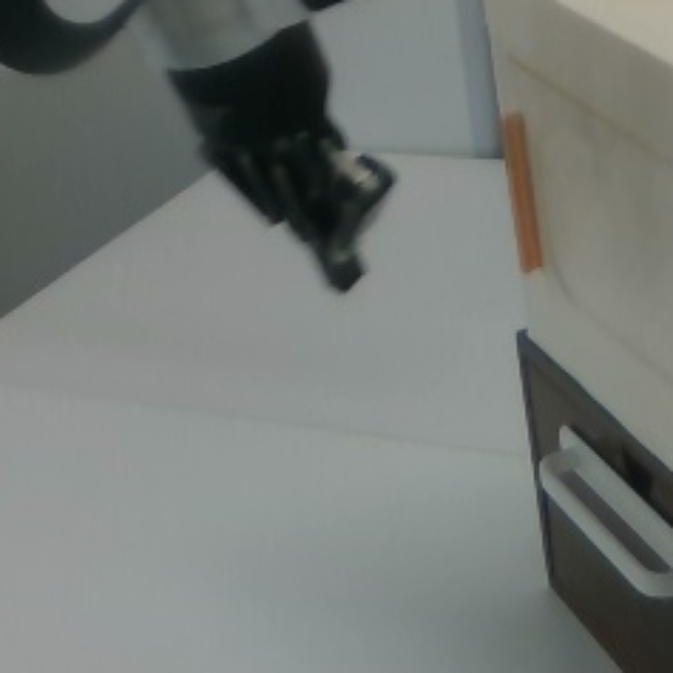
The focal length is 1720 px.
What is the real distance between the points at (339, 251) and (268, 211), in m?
0.045
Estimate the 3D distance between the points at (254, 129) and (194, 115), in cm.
3.2
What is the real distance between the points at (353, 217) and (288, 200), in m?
0.042
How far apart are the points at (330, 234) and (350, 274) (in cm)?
3.9
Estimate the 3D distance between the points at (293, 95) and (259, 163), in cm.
6.6
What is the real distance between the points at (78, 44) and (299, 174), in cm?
19.1
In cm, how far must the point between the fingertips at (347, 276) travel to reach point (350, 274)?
2.0
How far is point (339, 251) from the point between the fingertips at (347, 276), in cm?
3.5
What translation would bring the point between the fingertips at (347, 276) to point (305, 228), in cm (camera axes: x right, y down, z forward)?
-2.0, -2.0, -3.7
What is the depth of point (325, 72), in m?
0.851
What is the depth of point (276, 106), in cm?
83.2
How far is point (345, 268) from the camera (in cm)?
94.6
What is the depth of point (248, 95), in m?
0.823
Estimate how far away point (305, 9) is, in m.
0.794
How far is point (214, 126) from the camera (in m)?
0.842
